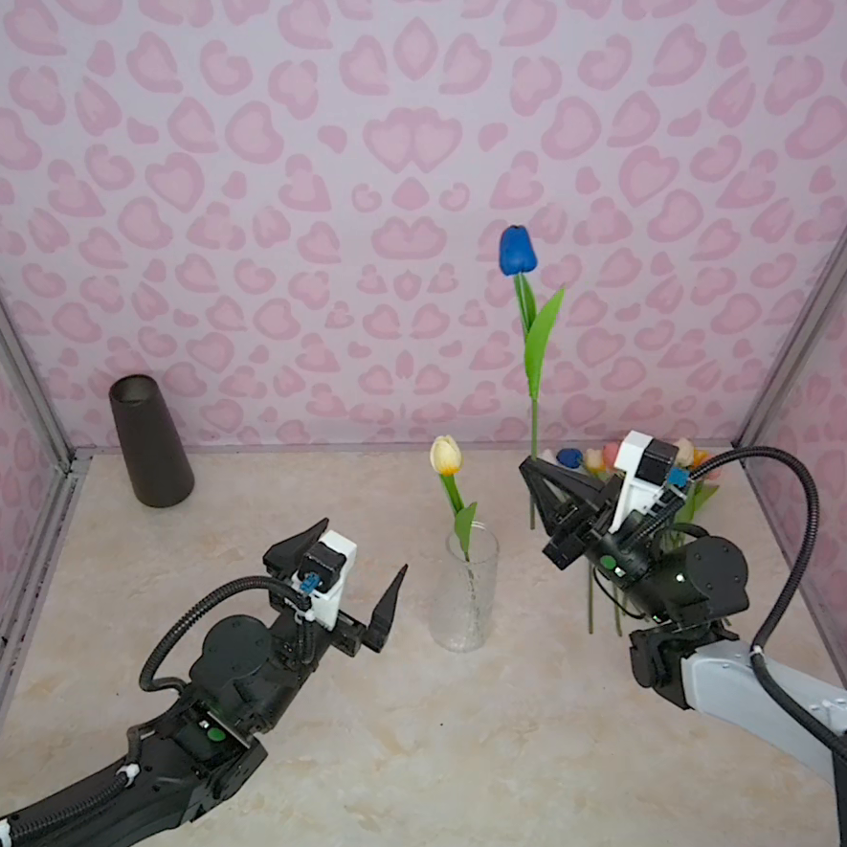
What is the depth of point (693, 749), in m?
0.905
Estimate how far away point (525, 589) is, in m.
1.055
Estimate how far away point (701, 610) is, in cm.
62.4
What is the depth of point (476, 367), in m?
1.141
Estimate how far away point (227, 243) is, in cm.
97.8
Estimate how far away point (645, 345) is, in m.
1.116
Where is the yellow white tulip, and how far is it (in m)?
(446, 456), 0.798 m
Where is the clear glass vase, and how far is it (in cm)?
(464, 598), 89.7 cm
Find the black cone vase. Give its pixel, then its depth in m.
(161, 475), 1.116 m
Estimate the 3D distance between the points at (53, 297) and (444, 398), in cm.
61.3
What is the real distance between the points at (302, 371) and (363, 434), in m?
0.163
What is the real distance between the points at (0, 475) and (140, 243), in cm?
41.1
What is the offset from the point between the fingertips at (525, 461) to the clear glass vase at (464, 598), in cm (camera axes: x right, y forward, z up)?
-4.0, 16.6, -16.0
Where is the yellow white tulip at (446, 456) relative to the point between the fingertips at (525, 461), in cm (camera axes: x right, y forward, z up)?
-7.4, 6.7, 1.1
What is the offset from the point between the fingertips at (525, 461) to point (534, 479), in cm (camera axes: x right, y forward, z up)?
0.8, -0.2, -1.9
